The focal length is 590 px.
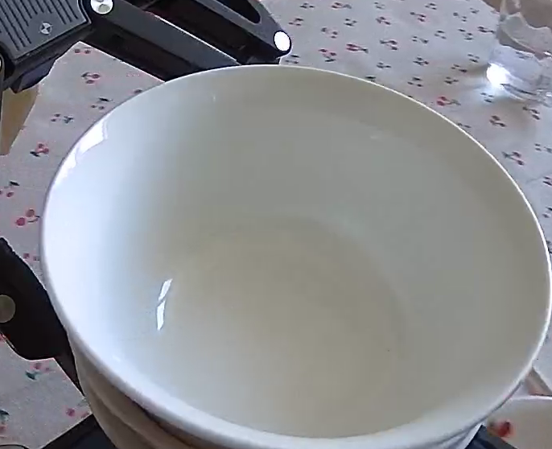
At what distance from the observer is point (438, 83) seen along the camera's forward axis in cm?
45.7

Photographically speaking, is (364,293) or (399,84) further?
(399,84)

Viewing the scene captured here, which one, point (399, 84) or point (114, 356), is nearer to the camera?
point (114, 356)

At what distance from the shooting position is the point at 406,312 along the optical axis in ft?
0.460

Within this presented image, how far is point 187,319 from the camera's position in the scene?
13.7 cm

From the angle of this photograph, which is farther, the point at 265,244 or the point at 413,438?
the point at 265,244

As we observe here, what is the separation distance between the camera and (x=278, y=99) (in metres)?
0.144

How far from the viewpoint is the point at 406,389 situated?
126mm

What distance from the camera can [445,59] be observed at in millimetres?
485

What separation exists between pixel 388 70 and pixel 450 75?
0.055 meters

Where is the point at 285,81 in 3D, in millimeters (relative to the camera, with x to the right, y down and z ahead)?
(2, -35, 143)

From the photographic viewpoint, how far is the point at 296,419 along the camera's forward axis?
0.124 meters

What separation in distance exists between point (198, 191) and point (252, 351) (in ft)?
0.131

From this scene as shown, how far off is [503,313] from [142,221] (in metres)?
0.081

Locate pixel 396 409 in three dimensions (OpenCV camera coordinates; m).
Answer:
(0.026, 0.039, 0.122)

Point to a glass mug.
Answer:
(545,36)

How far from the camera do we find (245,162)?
14.7 cm

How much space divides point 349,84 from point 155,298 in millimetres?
70
